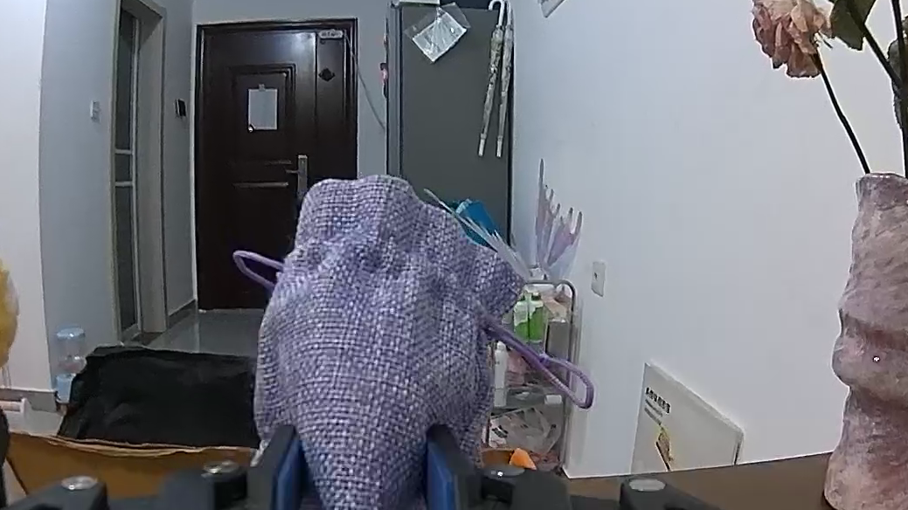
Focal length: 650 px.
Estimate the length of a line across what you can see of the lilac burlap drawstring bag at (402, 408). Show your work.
Physical span ≈ 6.0 cm
Edges: (255, 400), (487, 413)
Apparent span = √((487 − 255)² + (413 − 400)²) = 232 px
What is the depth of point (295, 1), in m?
4.332
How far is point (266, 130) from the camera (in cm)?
452.7
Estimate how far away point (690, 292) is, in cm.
114.4
